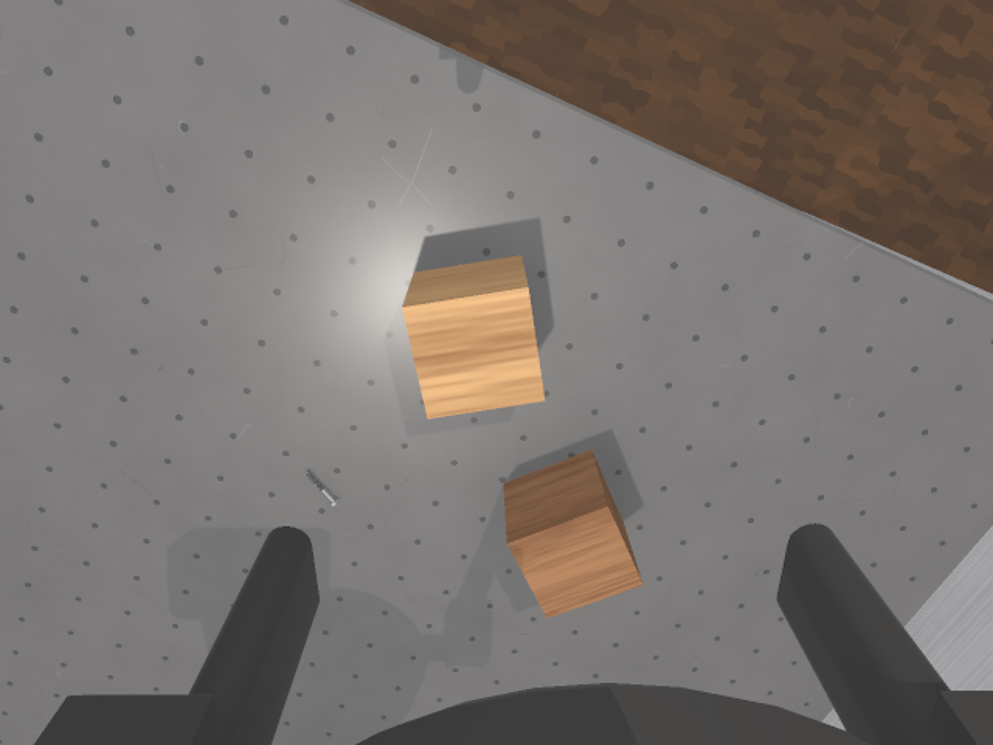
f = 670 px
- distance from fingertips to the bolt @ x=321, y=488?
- 29.6 centimeters
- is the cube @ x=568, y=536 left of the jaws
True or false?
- false
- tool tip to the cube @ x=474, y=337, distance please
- 18.5 centimeters
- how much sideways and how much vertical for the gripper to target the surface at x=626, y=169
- 5.4 centimeters right and 4.8 centimeters up
